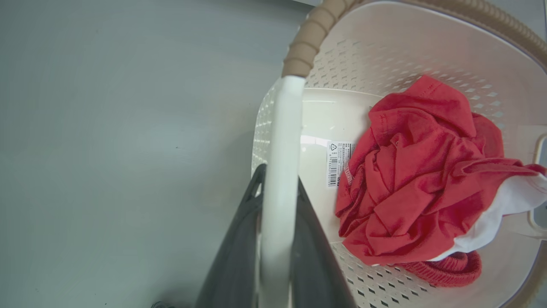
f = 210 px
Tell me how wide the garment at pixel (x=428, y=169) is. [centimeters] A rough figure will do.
13
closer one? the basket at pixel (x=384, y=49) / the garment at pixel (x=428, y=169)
basket
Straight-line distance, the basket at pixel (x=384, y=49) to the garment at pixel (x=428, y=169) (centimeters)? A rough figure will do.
11
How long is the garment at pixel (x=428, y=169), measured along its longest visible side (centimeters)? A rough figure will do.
19
